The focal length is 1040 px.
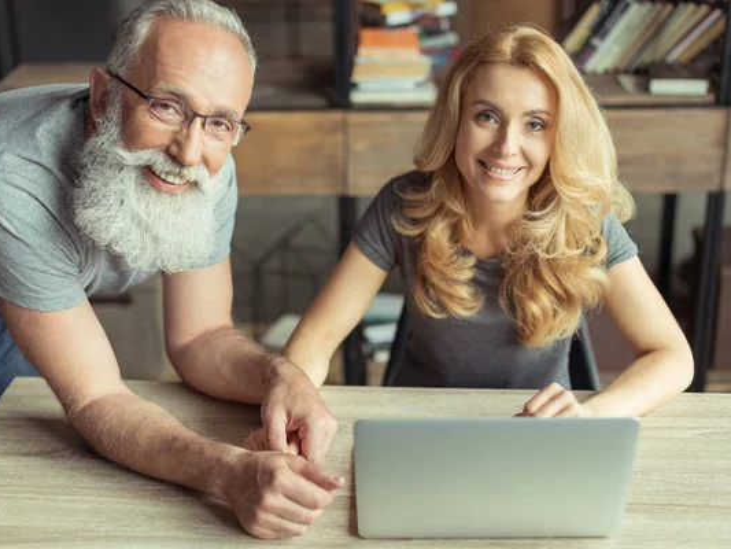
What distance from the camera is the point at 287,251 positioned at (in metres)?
4.40

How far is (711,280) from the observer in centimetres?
306

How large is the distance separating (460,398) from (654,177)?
150cm

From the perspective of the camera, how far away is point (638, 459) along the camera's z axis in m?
1.51

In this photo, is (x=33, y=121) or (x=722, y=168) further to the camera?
(x=722, y=168)

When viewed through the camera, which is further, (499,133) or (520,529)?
(499,133)

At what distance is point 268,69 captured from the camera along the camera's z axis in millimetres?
3229

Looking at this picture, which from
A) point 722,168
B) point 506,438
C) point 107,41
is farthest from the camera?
point 107,41

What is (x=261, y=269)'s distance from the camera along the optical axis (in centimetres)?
425

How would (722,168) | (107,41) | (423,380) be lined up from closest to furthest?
1. (423,380)
2. (722,168)
3. (107,41)

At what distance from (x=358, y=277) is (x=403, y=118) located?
1115mm

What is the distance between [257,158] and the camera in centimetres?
294

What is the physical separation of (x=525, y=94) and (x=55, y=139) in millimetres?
754

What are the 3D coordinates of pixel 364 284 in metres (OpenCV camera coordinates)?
(0.00, 0.02, 1.89)

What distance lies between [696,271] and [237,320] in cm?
166

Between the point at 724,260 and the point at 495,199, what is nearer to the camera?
the point at 495,199

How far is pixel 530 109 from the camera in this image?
1.70 metres

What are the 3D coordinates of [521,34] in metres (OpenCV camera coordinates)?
(0.26, -0.39, 1.72)

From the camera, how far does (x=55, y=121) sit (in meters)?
1.63

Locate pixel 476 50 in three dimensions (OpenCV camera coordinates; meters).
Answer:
(0.19, -0.38, 1.76)

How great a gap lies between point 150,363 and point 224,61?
6.29 ft

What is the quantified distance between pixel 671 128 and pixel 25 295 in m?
1.97

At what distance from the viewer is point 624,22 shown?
2980 millimetres
